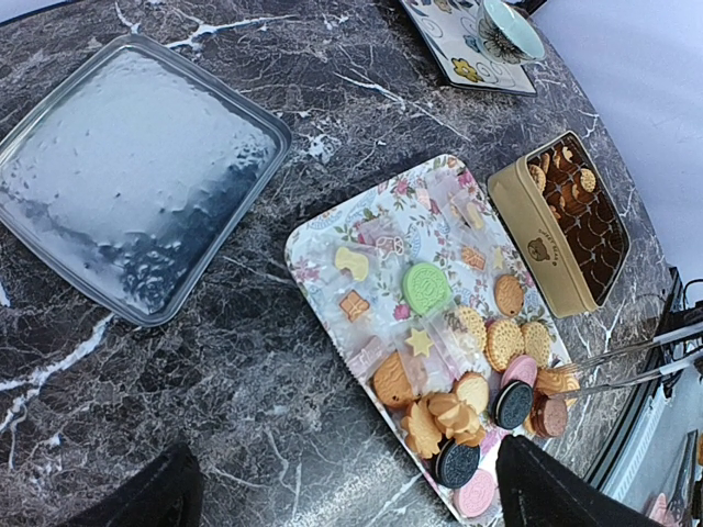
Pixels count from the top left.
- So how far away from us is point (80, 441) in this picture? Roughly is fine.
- approx. 17 cm
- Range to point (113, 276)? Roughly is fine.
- approx. 21 cm
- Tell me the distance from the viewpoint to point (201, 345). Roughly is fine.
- approx. 22 cm
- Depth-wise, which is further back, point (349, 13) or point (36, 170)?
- point (349, 13)
